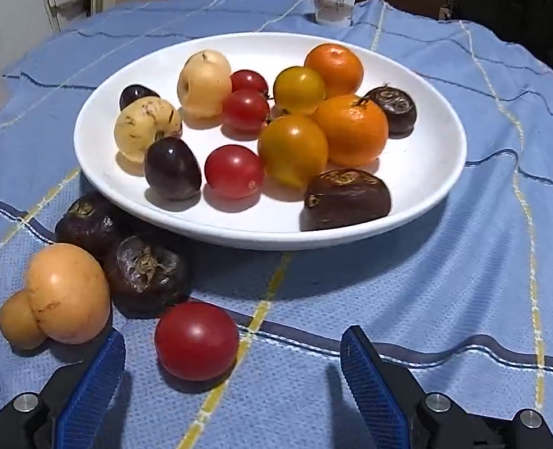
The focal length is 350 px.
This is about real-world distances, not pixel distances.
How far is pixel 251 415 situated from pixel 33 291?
98mm

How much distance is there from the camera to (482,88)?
1.145ft

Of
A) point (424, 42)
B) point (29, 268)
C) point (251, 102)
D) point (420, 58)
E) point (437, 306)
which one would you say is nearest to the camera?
point (29, 268)

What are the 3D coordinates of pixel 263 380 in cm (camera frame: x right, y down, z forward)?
(-0.4, 6.2, 13.2)

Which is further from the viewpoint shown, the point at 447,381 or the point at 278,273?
the point at 278,273

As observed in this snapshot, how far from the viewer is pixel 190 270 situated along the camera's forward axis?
0.149 meters

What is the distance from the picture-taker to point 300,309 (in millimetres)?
154

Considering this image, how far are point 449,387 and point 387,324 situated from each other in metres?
0.042

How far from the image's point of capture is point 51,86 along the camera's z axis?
0.328 metres

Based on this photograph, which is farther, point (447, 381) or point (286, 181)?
point (286, 181)

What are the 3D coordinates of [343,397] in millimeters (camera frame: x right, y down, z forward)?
(28, 67, 126)

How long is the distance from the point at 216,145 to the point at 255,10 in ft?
1.427

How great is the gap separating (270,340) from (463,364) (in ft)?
0.279

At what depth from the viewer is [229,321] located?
0.127 meters

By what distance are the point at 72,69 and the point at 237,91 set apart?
0.929ft

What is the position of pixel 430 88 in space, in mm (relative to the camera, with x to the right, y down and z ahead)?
(122, -105, 243)

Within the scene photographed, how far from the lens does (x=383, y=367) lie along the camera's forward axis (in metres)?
0.091

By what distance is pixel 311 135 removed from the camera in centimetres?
17.9

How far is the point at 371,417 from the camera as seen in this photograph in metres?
0.084

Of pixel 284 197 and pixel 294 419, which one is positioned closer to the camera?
pixel 294 419

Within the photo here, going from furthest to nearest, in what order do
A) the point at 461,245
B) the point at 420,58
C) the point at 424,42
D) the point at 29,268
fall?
the point at 424,42 → the point at 420,58 → the point at 461,245 → the point at 29,268

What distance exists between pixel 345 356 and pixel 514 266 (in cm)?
12.8

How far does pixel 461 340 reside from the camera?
0.456 ft
